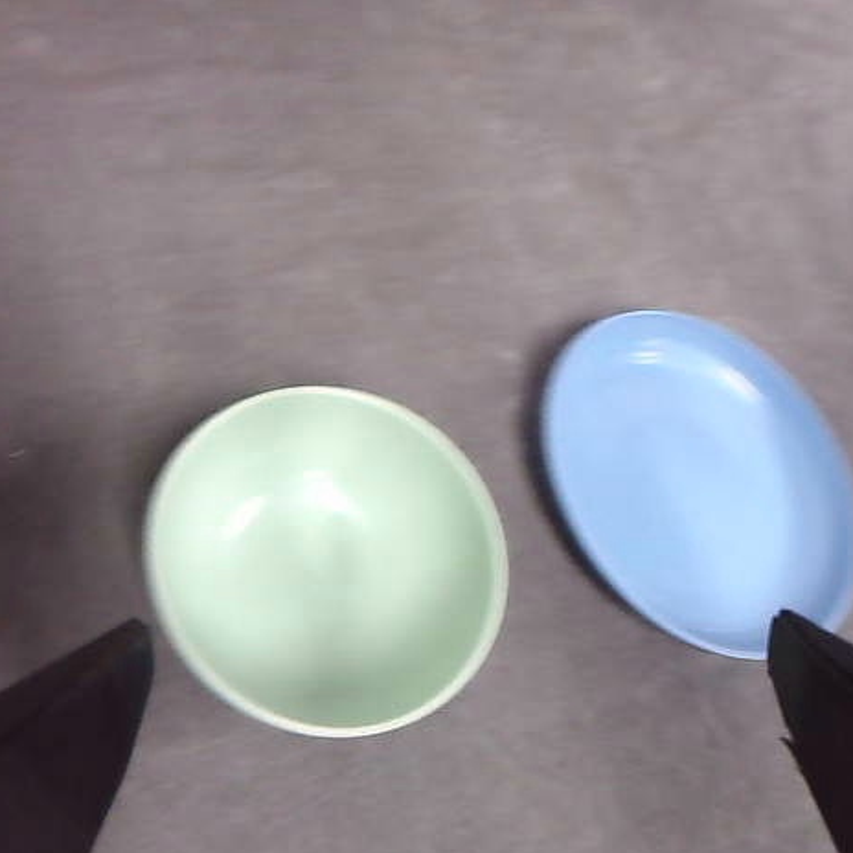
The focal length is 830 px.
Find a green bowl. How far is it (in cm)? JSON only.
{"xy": [326, 557], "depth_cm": 37.0}
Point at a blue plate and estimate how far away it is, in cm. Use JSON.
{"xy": [701, 475], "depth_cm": 47.8}
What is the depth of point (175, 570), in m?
0.307
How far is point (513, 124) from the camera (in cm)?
55.0
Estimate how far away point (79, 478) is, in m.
0.343
